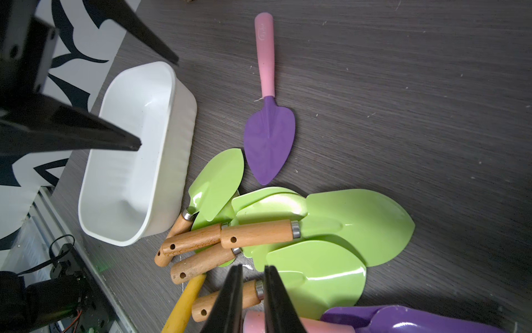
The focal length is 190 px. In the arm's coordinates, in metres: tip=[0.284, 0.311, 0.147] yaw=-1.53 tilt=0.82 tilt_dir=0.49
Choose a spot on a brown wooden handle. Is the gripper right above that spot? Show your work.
Brown wooden handle: pixel (207, 306)
Spot straight below the gripper: (257, 274)
Gap right in the picture ≈ -0.007 m
Gap up in the picture ≈ -0.005 m
Picture right, in the arm's axes = (cos(yaw), sin(yaw)) = (cos(-1.53), sin(-1.53)) = (0.041, -0.999)
Picture up, in the arm's axes = (-sin(yaw), cos(yaw)) = (0.999, 0.041)
Move = gap right · picture right + gap up · picture up = -0.007 · (0.041, -0.999) + (-0.005) · (0.999, 0.041) = (-0.005, 0.007) m
Goal = tip + move = (0.284, 0.311) + (-0.005, 0.007) = (0.279, 0.318) m
Length of the move = √((-0.005)² + 0.007²) = 0.009 m
Lined up (within 0.02 m)? 0.009 < 0.02, so yes
